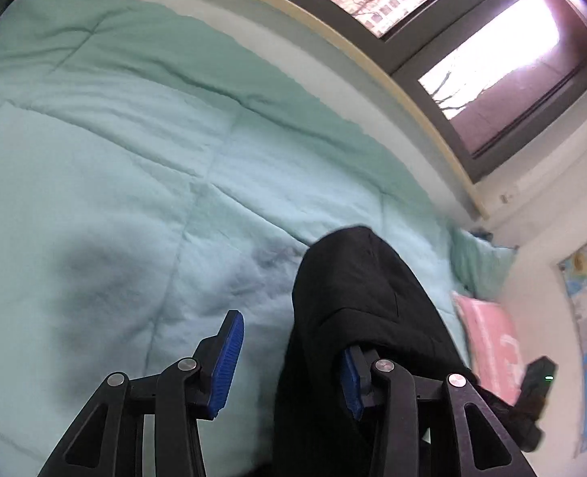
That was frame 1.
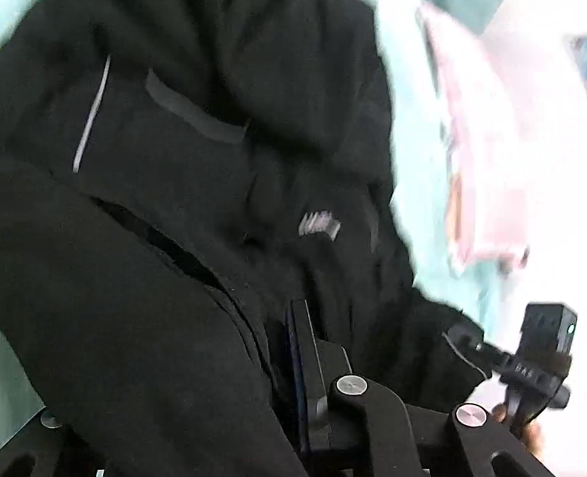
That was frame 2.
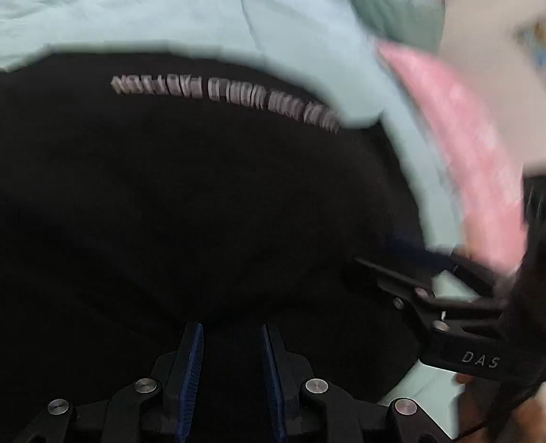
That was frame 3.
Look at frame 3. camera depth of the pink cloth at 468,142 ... 23.0 inches
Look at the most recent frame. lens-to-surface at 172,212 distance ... 7.7 inches
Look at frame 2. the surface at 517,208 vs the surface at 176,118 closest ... The surface at 176,118
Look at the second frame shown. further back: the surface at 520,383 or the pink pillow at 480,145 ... The pink pillow at 480,145
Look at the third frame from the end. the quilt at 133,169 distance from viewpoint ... 8.1 inches
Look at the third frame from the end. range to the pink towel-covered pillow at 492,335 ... 21.4 inches
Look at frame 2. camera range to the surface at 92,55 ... 7.5 inches
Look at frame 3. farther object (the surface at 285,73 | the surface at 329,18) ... The surface at 329,18
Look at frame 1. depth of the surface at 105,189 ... 7.1 inches
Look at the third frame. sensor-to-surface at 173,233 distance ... 7.7 inches
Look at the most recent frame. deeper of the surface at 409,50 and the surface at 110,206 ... The surface at 409,50
